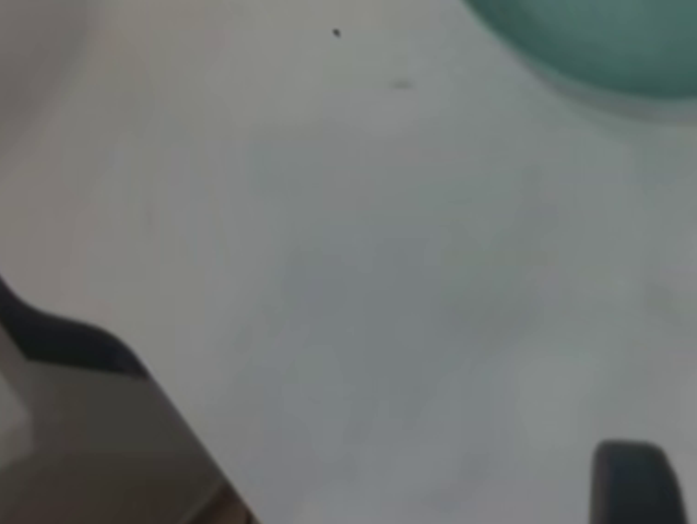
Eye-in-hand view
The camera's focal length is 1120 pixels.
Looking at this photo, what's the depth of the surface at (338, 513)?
About 14.5 in.
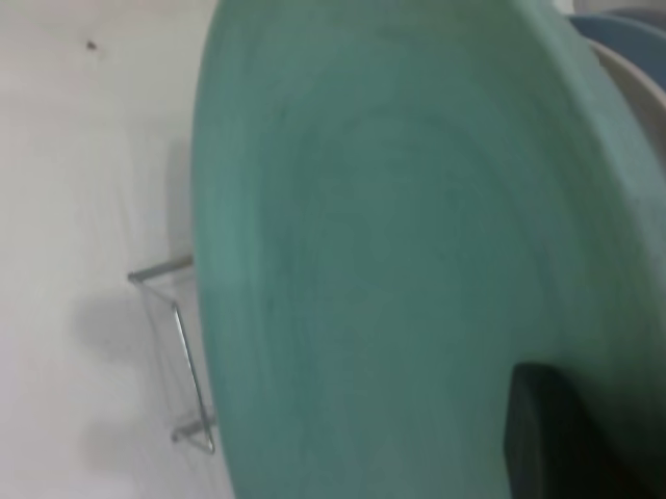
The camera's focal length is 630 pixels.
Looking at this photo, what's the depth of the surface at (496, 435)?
About 6.3 in.
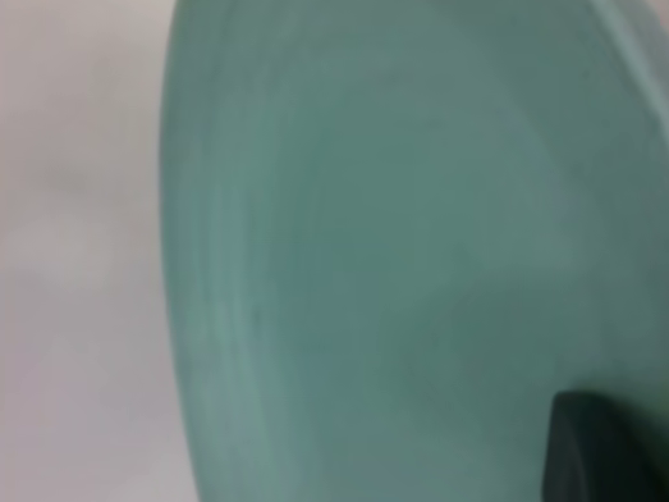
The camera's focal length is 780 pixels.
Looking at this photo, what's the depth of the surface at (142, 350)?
About 13.7 in.
